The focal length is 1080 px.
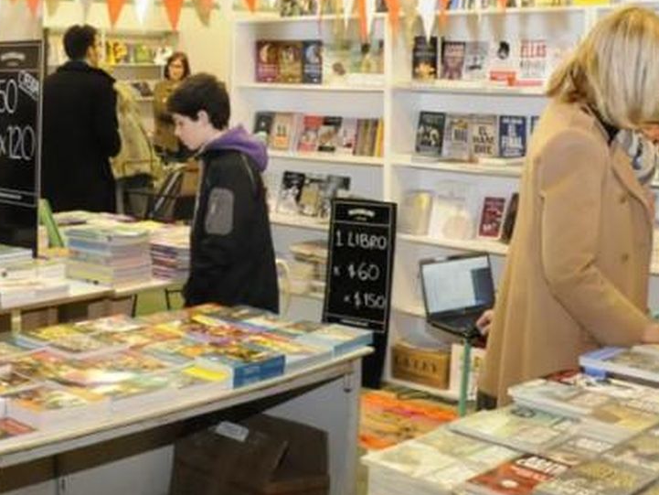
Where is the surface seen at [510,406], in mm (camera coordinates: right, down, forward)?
(363, 321, 2277)

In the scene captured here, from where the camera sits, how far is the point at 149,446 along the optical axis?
3551mm

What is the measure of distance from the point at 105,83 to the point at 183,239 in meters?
1.78

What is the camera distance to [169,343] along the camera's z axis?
3.00m

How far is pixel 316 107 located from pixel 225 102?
8.93ft

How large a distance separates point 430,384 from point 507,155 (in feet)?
3.93

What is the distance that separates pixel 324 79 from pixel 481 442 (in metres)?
4.09

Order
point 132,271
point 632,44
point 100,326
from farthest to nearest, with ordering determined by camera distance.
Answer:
point 132,271 → point 100,326 → point 632,44

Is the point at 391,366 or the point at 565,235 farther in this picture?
the point at 391,366

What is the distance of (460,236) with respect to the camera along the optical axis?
5548 millimetres

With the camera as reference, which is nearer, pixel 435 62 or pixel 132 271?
pixel 132 271

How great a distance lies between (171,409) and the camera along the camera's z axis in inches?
103

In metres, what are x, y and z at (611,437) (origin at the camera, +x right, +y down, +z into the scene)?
(0.50, 0.34, 2.03)

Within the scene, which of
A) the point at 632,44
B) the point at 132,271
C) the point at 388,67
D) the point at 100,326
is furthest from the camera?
the point at 388,67

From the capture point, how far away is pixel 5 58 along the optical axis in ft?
14.0

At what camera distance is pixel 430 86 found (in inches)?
216

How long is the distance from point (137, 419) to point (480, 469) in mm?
985

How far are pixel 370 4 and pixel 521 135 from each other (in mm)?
986

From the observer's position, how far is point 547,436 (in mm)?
2019

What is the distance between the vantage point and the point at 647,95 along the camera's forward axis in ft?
8.50

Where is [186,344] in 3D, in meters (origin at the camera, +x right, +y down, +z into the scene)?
(-0.40, 0.27, 3.00)

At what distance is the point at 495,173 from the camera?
5316 millimetres

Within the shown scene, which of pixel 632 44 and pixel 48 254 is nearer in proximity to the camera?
pixel 632 44
